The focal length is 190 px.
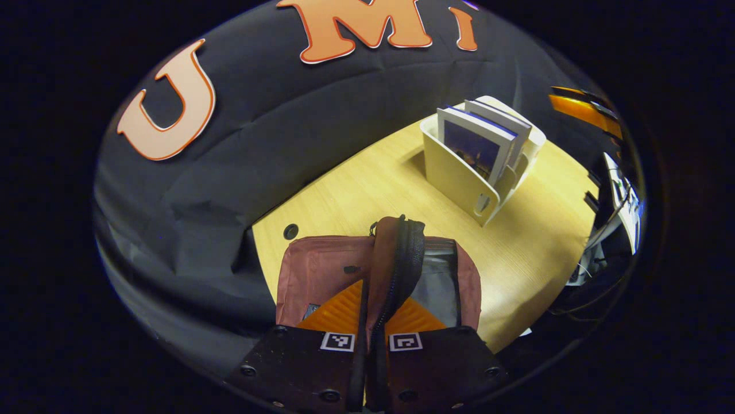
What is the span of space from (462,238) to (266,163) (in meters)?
0.535

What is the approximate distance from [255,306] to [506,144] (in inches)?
32.55

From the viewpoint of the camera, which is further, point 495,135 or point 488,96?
point 488,96

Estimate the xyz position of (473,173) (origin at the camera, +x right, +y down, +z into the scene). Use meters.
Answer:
(0.204, -0.080, 0.305)

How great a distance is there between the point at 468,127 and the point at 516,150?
0.418ft

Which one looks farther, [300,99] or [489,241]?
[489,241]

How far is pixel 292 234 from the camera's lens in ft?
1.712

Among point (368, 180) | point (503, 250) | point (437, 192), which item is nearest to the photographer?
point (503, 250)

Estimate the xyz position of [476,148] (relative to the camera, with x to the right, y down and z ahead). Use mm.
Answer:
(212, -138, 294)

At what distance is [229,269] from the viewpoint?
0.444m

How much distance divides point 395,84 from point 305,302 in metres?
0.654

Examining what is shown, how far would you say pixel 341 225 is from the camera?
49.4 centimetres

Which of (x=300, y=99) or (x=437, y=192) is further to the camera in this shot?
(x=437, y=192)

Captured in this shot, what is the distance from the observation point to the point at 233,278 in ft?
1.460

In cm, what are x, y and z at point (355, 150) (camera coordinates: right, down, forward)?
(-3.8, -22.8, 58.2)

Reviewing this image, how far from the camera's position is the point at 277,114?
32.2 centimetres

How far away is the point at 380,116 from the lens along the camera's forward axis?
500 millimetres

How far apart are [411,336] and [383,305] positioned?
3.4 cm

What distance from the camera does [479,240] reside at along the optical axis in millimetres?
373

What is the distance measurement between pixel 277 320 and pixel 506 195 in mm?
592

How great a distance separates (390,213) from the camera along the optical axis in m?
0.475

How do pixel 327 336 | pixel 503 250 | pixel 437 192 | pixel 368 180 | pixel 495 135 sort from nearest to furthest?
1. pixel 327 336
2. pixel 495 135
3. pixel 503 250
4. pixel 437 192
5. pixel 368 180

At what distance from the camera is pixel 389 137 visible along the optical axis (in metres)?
0.643
